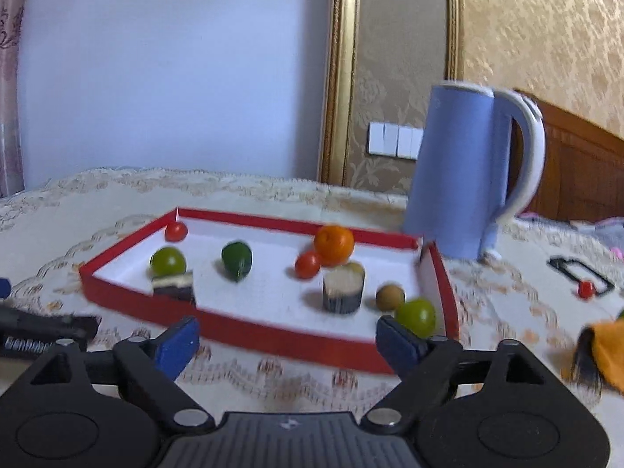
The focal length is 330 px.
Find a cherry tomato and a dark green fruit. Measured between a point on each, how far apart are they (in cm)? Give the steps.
Cherry tomato: pixel (308, 265), depth ≈ 32.2 cm
Dark green fruit: pixel (237, 255), depth ≈ 31.5 cm
Gap in the image plane ≈ 6.9 cm
Depth gap = 32.2 - 31.5 = 0.7 cm
Straight-line distance = sqrt(gap in the image plane^2 + depth gap^2) = sqrt(6.9^2 + 0.7^2) = 6.9 cm
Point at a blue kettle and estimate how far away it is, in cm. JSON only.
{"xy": [457, 205], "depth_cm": 38.2}
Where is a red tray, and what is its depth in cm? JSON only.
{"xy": [275, 336], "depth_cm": 21.6}
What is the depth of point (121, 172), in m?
0.74
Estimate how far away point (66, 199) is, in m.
0.55
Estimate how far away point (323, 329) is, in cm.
26.1
